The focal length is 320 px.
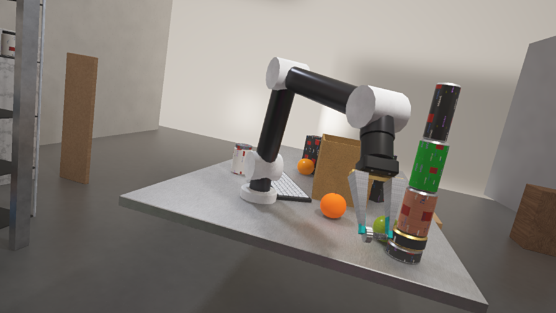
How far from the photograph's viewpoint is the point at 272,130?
0.966 meters

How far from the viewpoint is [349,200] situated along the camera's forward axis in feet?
3.794

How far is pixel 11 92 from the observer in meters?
2.231

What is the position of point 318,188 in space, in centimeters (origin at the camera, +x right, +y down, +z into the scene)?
(14.8, 11.7, 116.4)

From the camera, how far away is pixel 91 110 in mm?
2512

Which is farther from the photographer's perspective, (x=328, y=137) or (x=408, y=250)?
(x=328, y=137)

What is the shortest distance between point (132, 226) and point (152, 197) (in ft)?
4.314

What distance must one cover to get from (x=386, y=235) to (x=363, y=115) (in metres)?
0.242

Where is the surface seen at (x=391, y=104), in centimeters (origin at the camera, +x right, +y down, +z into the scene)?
(23.2, -10.6, 65.1)

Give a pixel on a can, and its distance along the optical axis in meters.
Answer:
(441, 112), 0.728 meters

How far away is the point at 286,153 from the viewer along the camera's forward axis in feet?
6.780

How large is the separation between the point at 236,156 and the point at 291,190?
0.291 m

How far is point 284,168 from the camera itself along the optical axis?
1606mm

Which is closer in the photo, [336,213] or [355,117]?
[355,117]

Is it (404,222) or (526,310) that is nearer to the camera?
(404,222)

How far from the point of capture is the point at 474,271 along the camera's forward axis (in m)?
2.305

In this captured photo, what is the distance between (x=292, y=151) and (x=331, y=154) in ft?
3.462

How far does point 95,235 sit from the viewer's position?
73.05 inches
